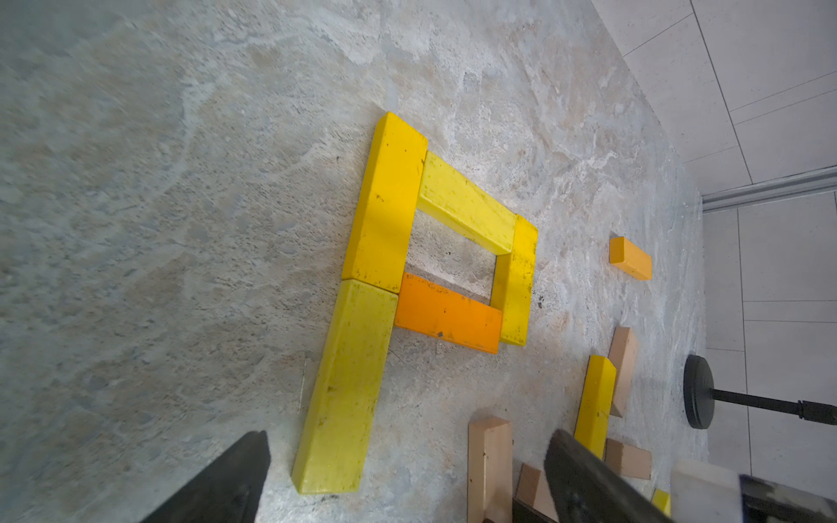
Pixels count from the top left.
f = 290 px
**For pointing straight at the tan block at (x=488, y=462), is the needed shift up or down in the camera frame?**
Down.

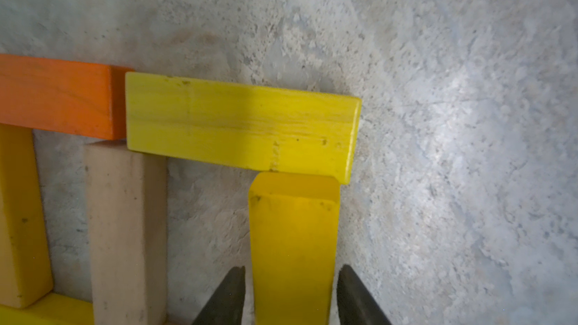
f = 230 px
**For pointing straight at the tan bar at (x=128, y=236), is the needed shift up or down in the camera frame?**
Up.

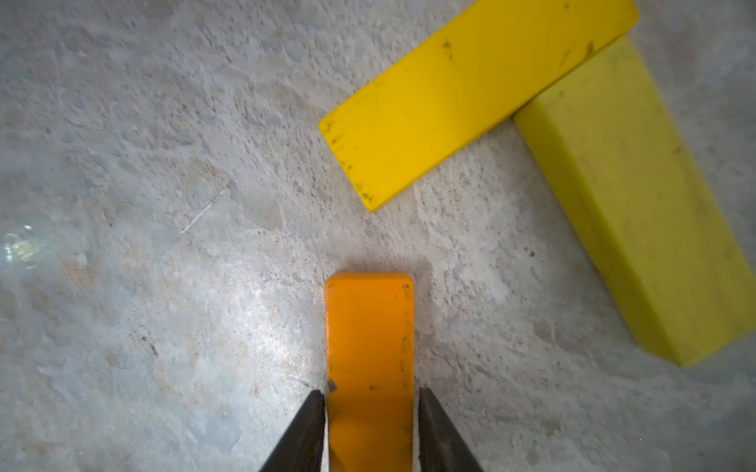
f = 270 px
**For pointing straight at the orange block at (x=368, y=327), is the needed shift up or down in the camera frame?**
Up.

